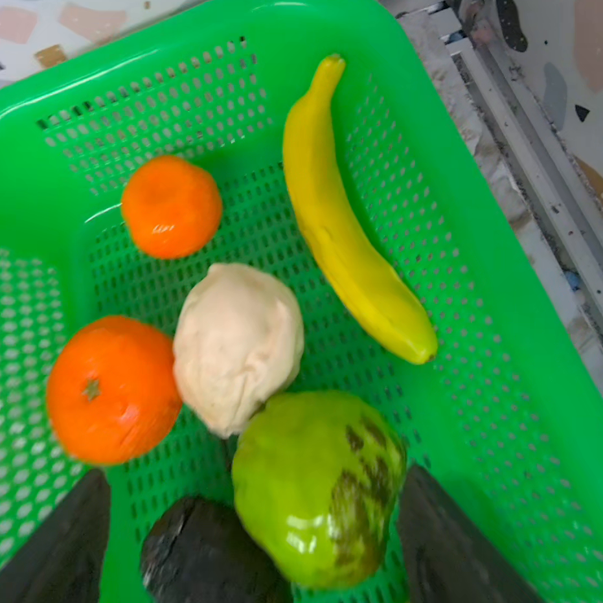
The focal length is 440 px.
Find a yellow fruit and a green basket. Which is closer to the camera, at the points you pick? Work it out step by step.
Yellow fruit: pixel (370, 289), depth ≈ 23.7 cm
Green basket: pixel (25, 260), depth ≈ 26.9 cm
Comparison: 23.7 < 26.9
Closer: yellow fruit
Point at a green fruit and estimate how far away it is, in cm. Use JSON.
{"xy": [318, 467], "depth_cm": 17.2}
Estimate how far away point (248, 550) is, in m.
0.194
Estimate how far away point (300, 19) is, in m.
0.231
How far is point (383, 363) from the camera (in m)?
0.254
